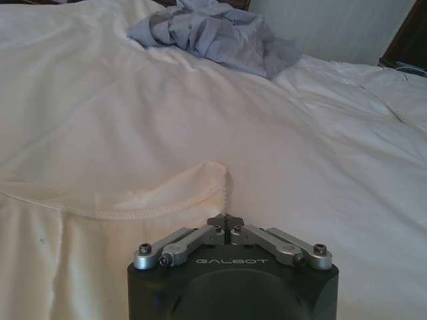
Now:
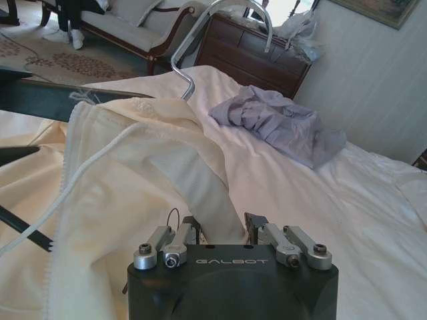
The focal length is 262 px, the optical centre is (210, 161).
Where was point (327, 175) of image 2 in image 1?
[284, 83]
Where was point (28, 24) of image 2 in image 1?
out of view
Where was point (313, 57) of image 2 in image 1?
out of view
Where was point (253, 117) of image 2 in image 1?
[183, 28]
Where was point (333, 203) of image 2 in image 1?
[295, 106]
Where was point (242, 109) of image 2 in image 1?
[168, 21]
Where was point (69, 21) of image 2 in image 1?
out of view
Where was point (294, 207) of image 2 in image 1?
[246, 114]
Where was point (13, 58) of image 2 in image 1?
out of view
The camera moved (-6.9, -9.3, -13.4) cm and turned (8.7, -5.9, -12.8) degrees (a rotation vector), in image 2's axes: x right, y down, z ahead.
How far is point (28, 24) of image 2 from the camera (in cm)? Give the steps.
In image 1: out of view, so can't triangulate
Estimated depth ≈ 290.5 cm
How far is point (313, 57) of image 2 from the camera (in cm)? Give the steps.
In image 1: out of view, so can't triangulate
Estimated depth ≈ 247.0 cm
